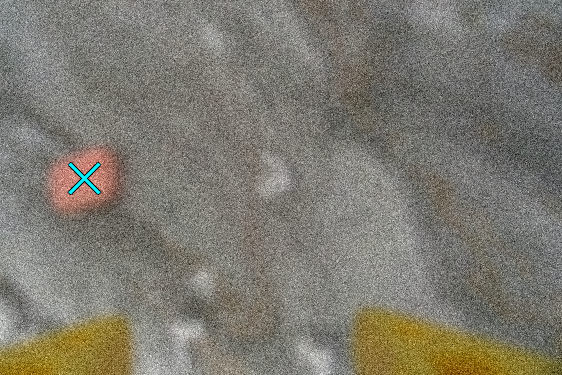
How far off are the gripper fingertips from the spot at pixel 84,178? 25 centimeters
